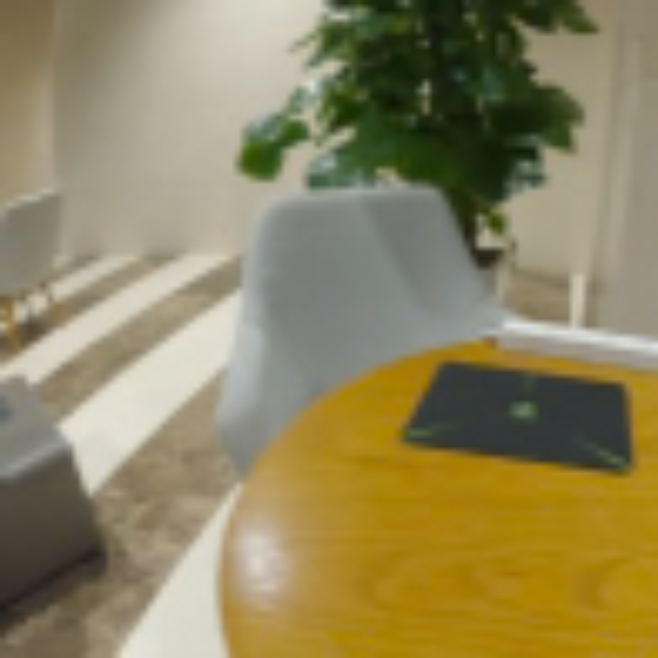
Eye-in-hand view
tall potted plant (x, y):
426,36
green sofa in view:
Nope.
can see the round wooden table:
Yep.
